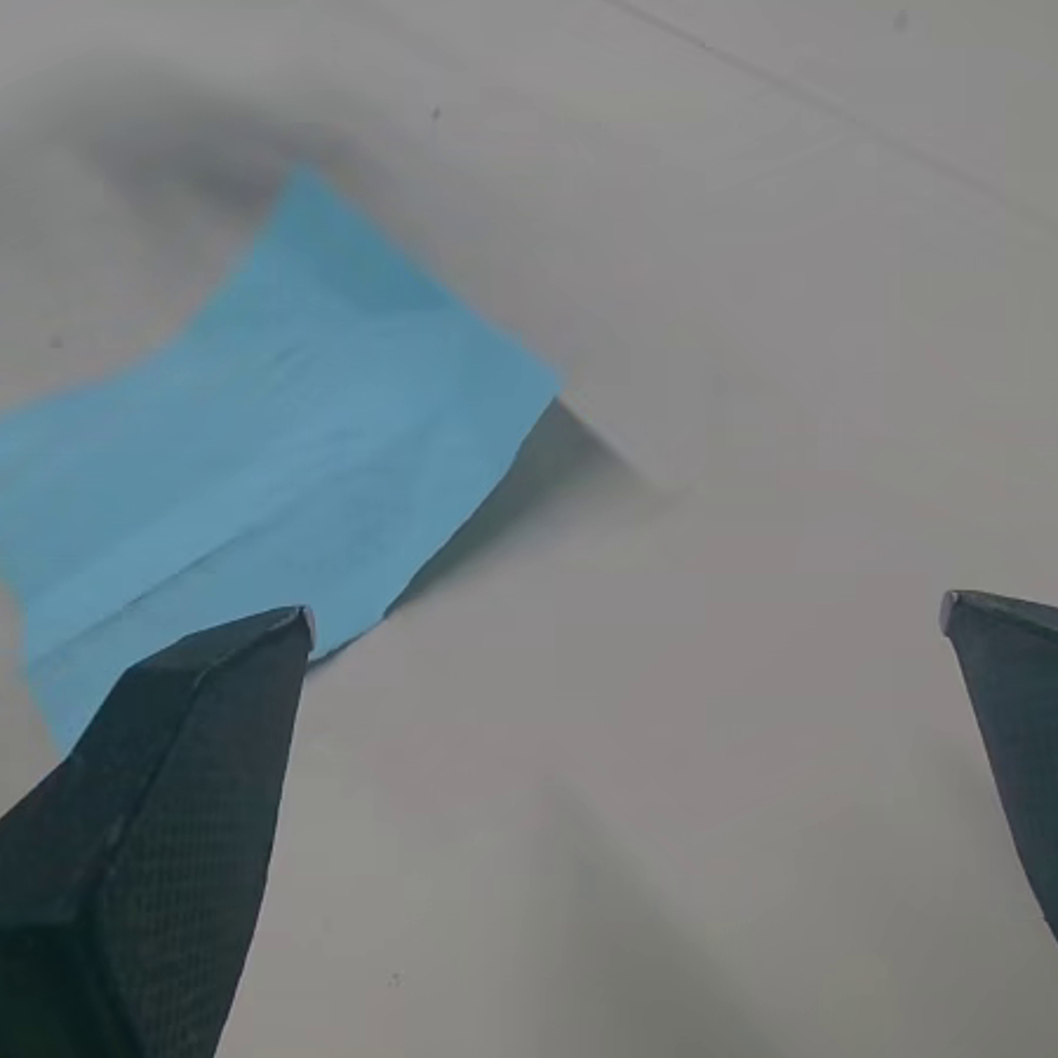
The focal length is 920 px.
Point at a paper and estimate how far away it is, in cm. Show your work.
Pixel: (285, 459)
Opposite edges: (26, 636), (462, 304)
Size in the image = √((462 - 26)² + (636 - 304)²) = 548 px
Actual size ≈ 13.8 cm
Distance = focal length × actual size / size in the image = 920 × 13.8 / 548 = 23.2 cm
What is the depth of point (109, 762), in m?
0.064
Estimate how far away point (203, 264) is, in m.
0.295
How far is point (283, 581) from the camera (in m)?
0.212
